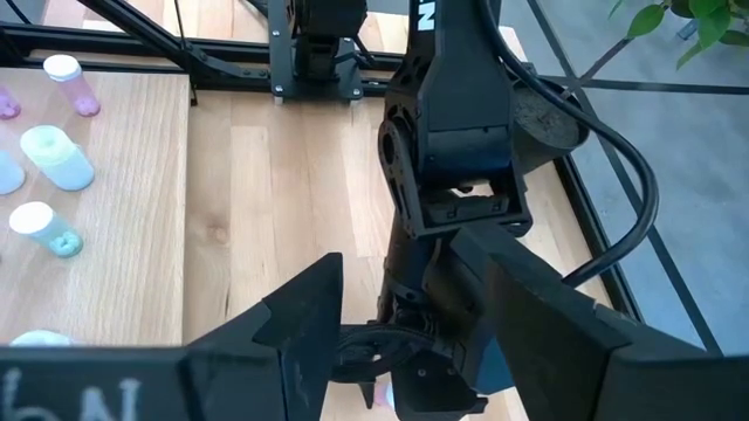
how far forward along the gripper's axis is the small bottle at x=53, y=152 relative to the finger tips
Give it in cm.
Roughly 21.7 cm.
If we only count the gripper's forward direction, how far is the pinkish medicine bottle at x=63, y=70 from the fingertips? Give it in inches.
11.0 in.
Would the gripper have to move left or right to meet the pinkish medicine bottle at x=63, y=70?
The pinkish medicine bottle at x=63, y=70? left.
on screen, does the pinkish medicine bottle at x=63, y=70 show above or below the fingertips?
In the frame, the pinkish medicine bottle at x=63, y=70 is above the fingertips.
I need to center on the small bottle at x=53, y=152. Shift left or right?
That's left.
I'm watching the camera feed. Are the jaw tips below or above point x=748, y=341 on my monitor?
The jaw tips appear above point x=748, y=341 in the picture.
